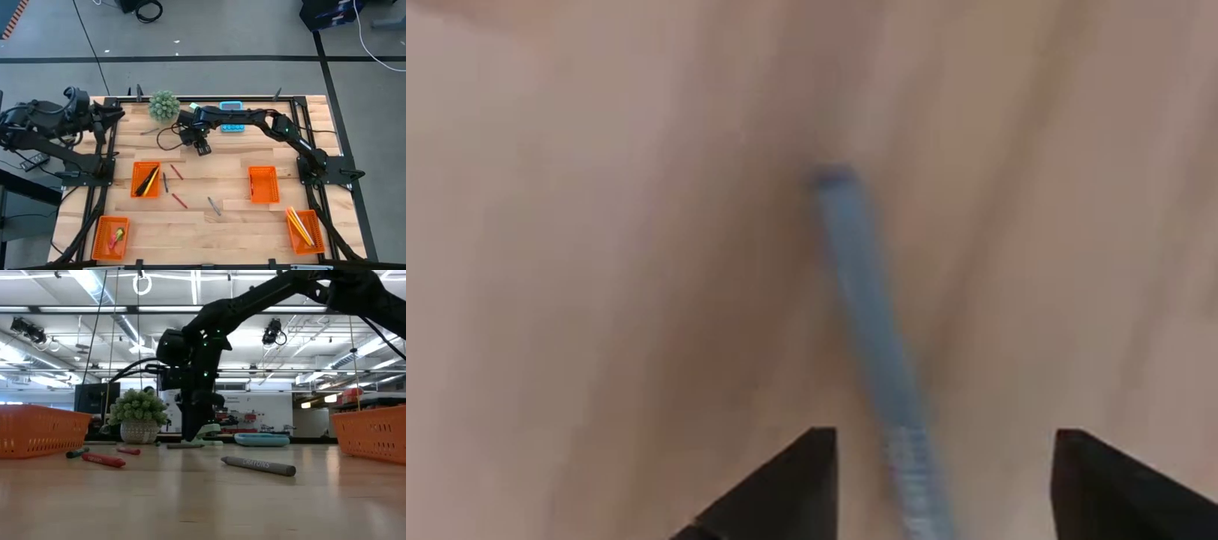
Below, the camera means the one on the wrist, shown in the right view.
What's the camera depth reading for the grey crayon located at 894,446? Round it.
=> The camera is 12 centimeters from the grey crayon located at 894,446.
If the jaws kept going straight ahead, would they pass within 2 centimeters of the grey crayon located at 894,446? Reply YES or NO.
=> YES
